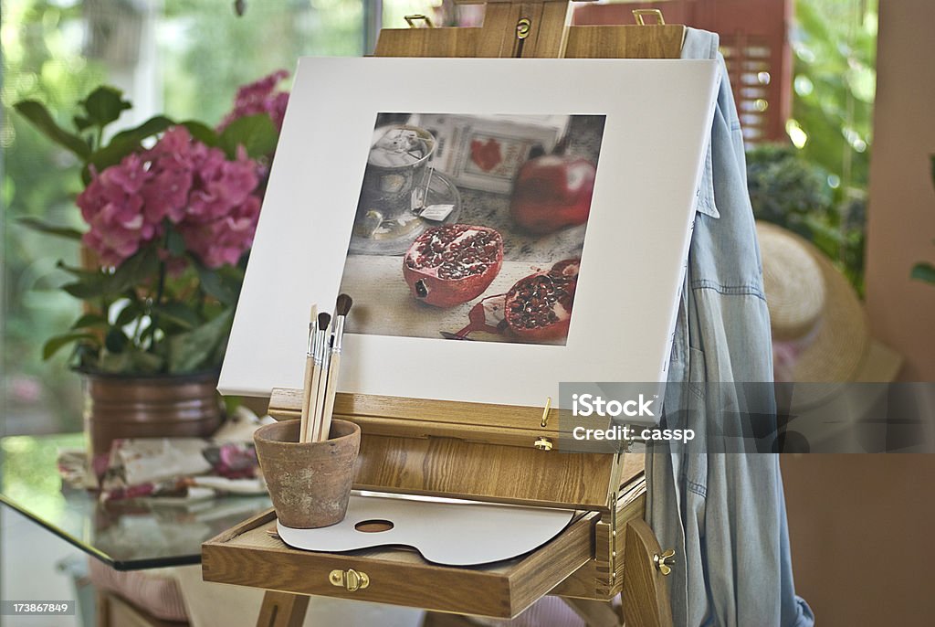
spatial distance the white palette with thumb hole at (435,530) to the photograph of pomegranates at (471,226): 0.3 metres.
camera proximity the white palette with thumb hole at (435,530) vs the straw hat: The white palette with thumb hole.
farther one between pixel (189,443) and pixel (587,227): Pixel (189,443).
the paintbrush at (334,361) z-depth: 1.6 metres.
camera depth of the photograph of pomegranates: 1.7 metres.
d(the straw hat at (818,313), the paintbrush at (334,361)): 1.4 metres.
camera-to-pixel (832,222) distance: 3.2 metres.
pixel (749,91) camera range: 3.5 metres.
